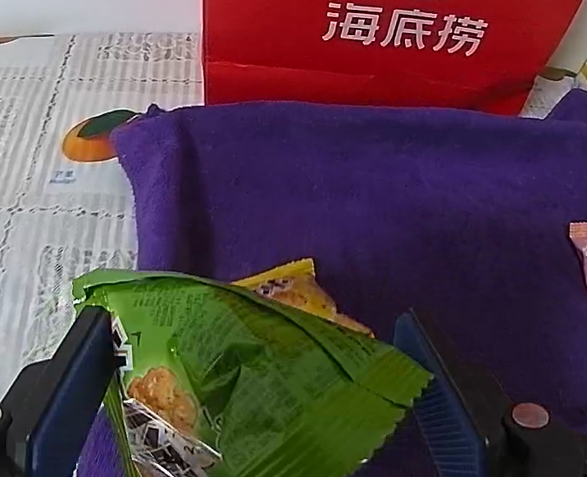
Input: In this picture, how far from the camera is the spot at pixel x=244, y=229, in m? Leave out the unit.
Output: 0.272
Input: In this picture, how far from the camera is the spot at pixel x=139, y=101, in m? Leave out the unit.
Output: 0.324
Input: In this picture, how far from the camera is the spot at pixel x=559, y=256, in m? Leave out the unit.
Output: 0.293
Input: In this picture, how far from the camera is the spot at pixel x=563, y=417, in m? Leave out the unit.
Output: 0.233
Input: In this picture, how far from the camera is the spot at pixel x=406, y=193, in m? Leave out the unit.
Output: 0.302
